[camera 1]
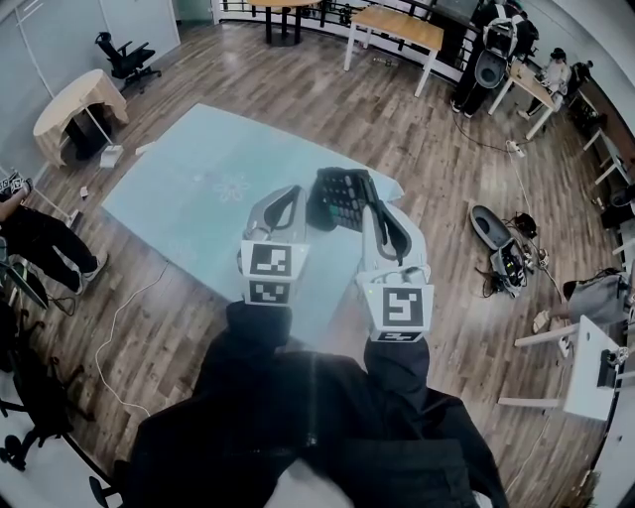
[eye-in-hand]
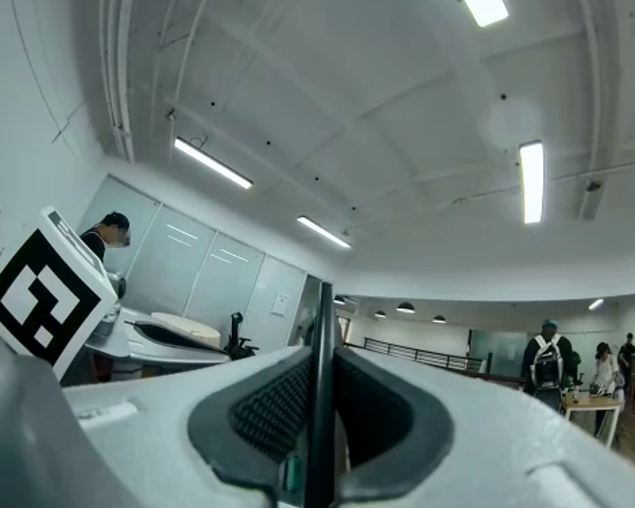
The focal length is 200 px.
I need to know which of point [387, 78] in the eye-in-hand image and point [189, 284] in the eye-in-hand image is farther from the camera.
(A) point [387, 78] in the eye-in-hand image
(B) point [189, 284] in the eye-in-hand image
(B) point [189, 284] in the eye-in-hand image
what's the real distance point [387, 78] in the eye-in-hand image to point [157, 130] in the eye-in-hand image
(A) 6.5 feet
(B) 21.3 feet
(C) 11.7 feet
(C) 11.7 feet
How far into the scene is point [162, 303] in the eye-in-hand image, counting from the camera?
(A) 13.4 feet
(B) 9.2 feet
(B) 9.2 feet
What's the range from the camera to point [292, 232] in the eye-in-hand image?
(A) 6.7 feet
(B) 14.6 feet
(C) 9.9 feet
(B) 14.6 feet
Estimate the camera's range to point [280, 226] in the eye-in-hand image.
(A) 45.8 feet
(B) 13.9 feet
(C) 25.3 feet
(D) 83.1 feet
(B) 13.9 feet
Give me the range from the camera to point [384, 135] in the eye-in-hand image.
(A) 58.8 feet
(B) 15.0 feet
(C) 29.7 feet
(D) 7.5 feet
(D) 7.5 feet
